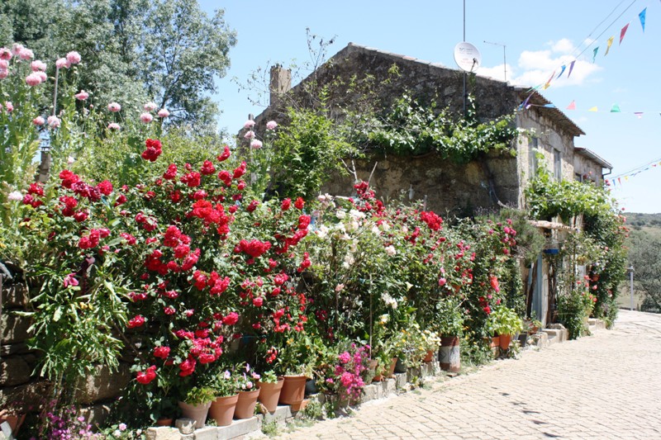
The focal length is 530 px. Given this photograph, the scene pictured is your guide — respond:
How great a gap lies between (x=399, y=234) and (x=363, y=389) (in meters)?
1.81

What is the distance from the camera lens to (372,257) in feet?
18.5

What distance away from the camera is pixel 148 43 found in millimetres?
18188

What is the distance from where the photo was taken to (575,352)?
943 centimetres

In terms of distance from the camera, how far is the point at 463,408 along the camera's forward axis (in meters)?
5.43

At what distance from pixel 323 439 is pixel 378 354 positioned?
153 cm

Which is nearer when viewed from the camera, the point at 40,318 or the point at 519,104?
the point at 40,318

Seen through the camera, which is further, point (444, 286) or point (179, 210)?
point (444, 286)

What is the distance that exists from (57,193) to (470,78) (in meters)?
8.86

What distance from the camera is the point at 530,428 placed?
4.80 m

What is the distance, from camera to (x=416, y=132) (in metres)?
10.9

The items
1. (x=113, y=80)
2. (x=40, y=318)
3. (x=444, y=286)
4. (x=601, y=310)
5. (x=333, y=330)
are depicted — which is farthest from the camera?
(x=113, y=80)

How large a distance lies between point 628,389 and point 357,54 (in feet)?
27.5

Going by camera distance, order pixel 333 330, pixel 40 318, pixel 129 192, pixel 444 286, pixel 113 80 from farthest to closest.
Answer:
pixel 113 80 → pixel 444 286 → pixel 333 330 → pixel 129 192 → pixel 40 318

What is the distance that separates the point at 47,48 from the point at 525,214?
15078mm

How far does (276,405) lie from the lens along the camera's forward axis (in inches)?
181

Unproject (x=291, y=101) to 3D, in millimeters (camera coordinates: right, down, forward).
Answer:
(-866, -2627, 11758)

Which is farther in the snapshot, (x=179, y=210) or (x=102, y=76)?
(x=102, y=76)

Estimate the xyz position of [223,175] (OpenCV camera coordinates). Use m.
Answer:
(-0.82, -0.34, 4.10)

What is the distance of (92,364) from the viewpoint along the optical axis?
3.64m

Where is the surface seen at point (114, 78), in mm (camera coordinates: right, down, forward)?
(-6422, -4199, 15828)

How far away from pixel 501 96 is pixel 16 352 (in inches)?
372

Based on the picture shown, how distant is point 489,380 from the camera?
683cm
